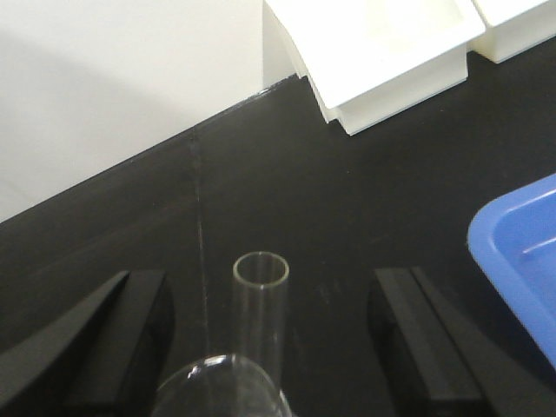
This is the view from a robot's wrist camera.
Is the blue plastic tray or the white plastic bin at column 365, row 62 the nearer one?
The blue plastic tray.
